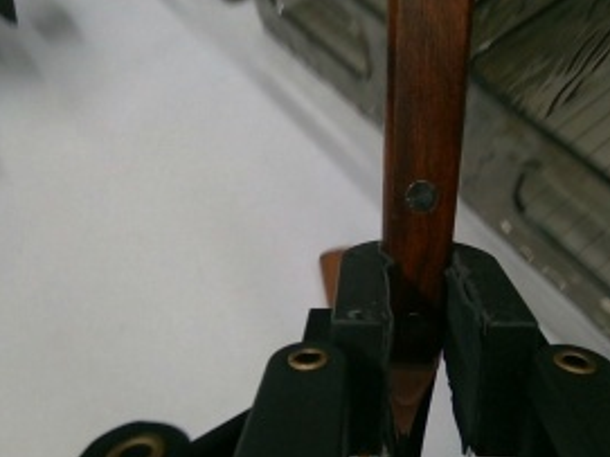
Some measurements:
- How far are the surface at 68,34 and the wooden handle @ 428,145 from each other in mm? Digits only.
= 346
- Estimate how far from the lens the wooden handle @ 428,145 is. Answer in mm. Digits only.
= 81
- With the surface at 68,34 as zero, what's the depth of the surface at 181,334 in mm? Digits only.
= -133
